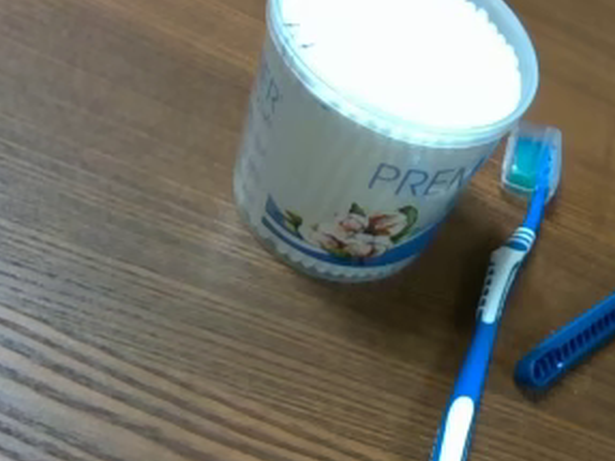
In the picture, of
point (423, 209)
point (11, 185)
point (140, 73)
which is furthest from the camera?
point (140, 73)

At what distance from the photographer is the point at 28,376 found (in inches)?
8.02

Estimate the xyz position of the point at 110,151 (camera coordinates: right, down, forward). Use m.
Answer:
(-0.064, -0.026, 0.253)

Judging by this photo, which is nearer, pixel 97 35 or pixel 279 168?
pixel 279 168

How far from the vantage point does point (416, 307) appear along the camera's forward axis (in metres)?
0.243

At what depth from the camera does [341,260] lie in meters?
0.232

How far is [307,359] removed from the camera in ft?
0.734

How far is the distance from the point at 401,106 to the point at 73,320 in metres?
0.112

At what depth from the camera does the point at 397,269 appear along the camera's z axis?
24.5 cm

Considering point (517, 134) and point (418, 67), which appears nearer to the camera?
point (418, 67)

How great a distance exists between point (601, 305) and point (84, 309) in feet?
0.581

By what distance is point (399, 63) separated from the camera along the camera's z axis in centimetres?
19.6

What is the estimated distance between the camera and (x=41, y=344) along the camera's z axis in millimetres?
209

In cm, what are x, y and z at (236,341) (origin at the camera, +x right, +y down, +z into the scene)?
(-2.1, 3.5, 22.2)

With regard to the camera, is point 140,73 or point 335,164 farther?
point 140,73

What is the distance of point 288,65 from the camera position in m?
0.187

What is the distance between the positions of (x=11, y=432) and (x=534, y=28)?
12.01 inches

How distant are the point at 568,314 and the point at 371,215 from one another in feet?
0.333

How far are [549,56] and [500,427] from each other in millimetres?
213

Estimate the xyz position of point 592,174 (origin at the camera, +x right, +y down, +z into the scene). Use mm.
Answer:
(132, -27, 308)

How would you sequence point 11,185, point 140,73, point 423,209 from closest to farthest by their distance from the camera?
1. point 423,209
2. point 11,185
3. point 140,73

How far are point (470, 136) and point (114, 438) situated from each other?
0.126 meters

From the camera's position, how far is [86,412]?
20.1 centimetres
